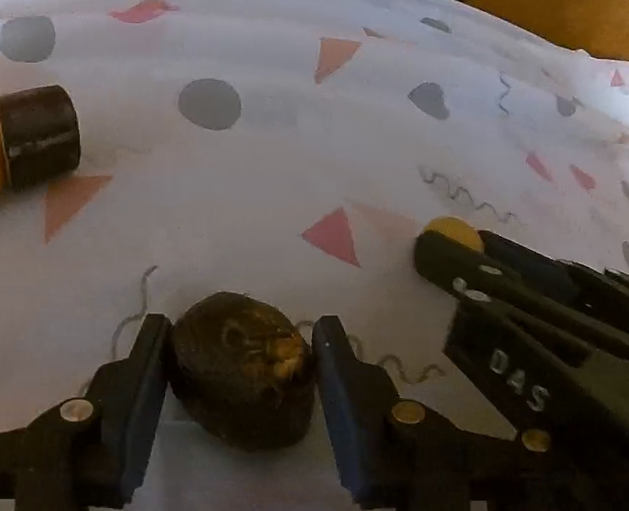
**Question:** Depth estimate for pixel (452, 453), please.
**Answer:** about 7.2 centimeters

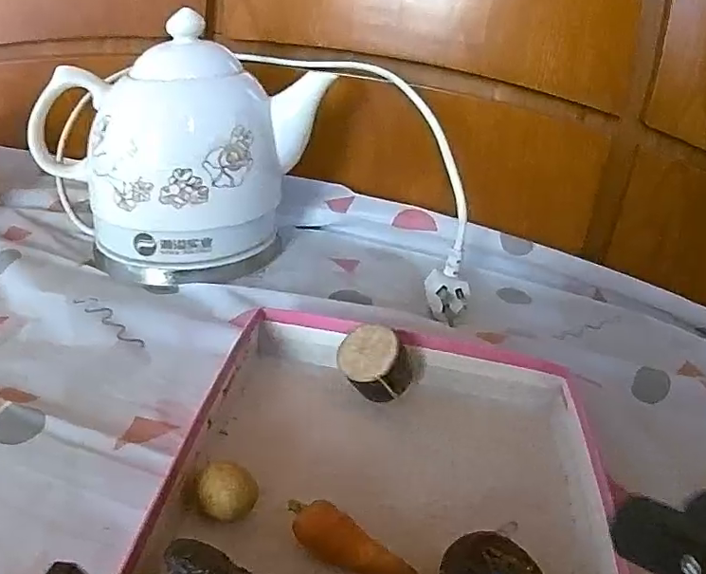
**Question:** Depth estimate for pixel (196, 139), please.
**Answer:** about 37.2 centimeters

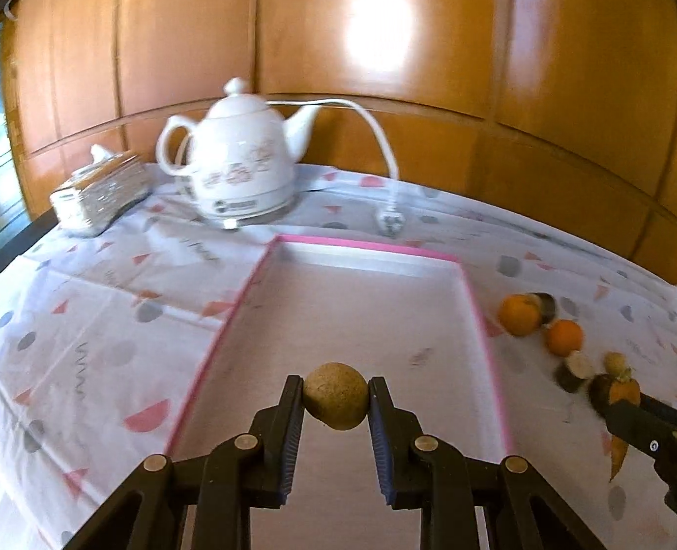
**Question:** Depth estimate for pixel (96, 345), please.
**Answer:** about 20.8 centimeters

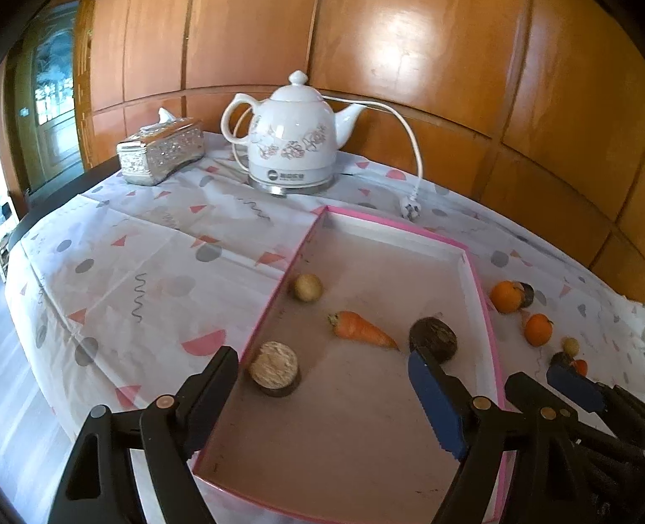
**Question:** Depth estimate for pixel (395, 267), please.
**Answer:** about 27.9 centimeters

